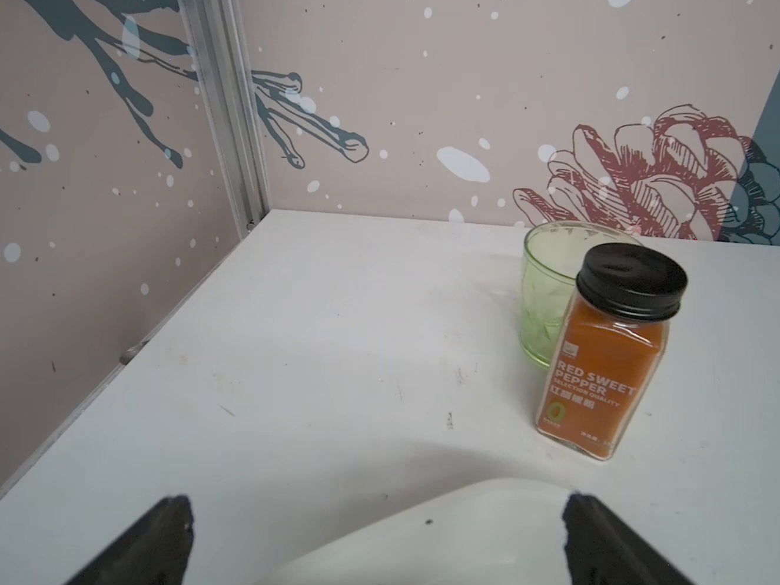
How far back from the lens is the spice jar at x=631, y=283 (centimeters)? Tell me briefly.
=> Somewhere near 17.3 cm.
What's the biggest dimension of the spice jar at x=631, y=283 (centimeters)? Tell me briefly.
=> around 10.7 cm
